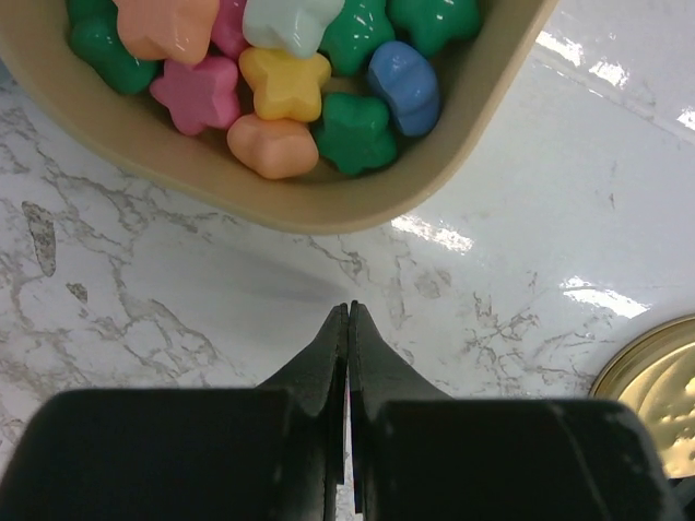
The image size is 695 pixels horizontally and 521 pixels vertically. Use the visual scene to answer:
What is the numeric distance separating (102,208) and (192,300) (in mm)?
43

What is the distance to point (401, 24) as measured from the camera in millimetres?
107

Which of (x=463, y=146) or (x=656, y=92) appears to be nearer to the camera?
(x=463, y=146)

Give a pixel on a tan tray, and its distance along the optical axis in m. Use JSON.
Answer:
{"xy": [327, 206], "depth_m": 0.108}

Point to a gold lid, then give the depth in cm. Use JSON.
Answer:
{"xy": [654, 375], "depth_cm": 16.6}

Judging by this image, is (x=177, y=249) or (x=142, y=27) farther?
(x=177, y=249)

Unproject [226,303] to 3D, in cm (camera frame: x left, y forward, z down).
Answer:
(4.4, 15.7, 1.6)

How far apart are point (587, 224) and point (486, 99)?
0.085m

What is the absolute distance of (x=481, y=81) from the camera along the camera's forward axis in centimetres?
9.5

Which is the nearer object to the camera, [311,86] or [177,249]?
[311,86]

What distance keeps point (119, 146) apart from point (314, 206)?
0.150ft

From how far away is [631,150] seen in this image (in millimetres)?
138

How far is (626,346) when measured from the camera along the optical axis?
6.81 inches

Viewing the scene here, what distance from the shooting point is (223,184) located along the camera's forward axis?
10.4 centimetres

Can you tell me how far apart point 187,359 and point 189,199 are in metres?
0.065

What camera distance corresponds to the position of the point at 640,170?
0.142 metres

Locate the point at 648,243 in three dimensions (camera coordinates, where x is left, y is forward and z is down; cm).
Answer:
(-11.0, 15.4, -0.6)

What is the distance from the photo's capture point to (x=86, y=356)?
16.4 centimetres

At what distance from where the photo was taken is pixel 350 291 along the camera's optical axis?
0.157 m
